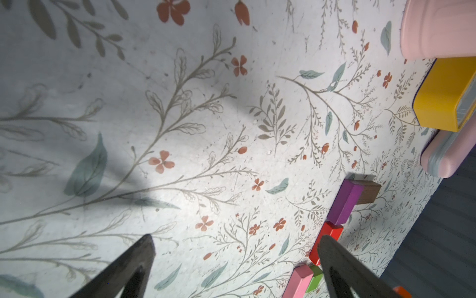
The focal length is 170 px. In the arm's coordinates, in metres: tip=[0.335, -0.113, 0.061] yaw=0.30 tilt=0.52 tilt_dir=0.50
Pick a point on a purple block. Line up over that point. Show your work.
Purple block: pixel (349, 193)
Spot straight below the gripper: (210, 199)
Offset right in the image ≈ 0.180 m
Offset up in the image ≈ -0.047 m (as if seen from straight overhead; perspective puts the point's pixel above the landing spot)
Image right, in the arm's axes = (cos(yaw), sin(yaw)) = (cos(0.30), sin(0.30)) = (0.955, 0.296)
Image up, in the arm's axes = (-sin(yaw), cos(yaw)) = (-0.296, 0.955)
Move = offset right * image right + offset up * image up = 0.180 * (0.955, 0.296) + (-0.047) * (-0.296, 0.955) = (0.186, 0.008) m
Target = tip + move = (0.335, -0.113) + (0.186, 0.008) = (0.521, -0.105) m
Distance to move = sqrt(0.186^2 + 0.008^2) = 0.186 m
Lined up before the move (within 0.02 m)? 0.186 >= 0.02, so no
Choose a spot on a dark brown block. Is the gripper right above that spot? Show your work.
Dark brown block: pixel (369, 195)
Spot straight below the gripper: (210, 199)
Offset right in the image ≈ 0.233 m
Offset up in the image ≈ -0.068 m (as if seen from straight overhead; perspective puts the point's pixel above the landing spot)
Image right, in the arm's axes = (cos(yaw), sin(yaw)) = (cos(0.30), sin(0.30)) = (0.955, 0.296)
Image up, in the arm's axes = (-sin(yaw), cos(yaw)) = (-0.296, 0.955)
Move = offset right * image right + offset up * image up = 0.233 * (0.955, 0.296) + (-0.068) * (-0.296, 0.955) = (0.243, 0.004) m
Target = tip + move = (0.335, -0.113) + (0.243, 0.004) = (0.578, -0.109) m
Distance to move = sqrt(0.243^2 + 0.004^2) = 0.243 m
Lined up (within 0.02 m)? 0.243 >= 0.02, so no
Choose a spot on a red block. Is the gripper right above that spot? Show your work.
Red block: pixel (329, 228)
Spot straight below the gripper: (210, 199)
Offset right in the image ≈ 0.162 m
Offset up in the image ≈ -0.098 m
Image right, in the arm's axes = (cos(yaw), sin(yaw)) = (cos(0.30), sin(0.30)) = (0.955, 0.296)
Image up, in the arm's axes = (-sin(yaw), cos(yaw)) = (-0.296, 0.955)
Move = offset right * image right + offset up * image up = 0.162 * (0.955, 0.296) + (-0.098) * (-0.296, 0.955) = (0.184, -0.046) m
Target = tip + move = (0.335, -0.113) + (0.184, -0.046) = (0.519, -0.159) m
Distance to move = sqrt(0.184^2 + (-0.046)^2) = 0.190 m
Lined up (within 0.02 m)? 0.190 >= 0.02, so no
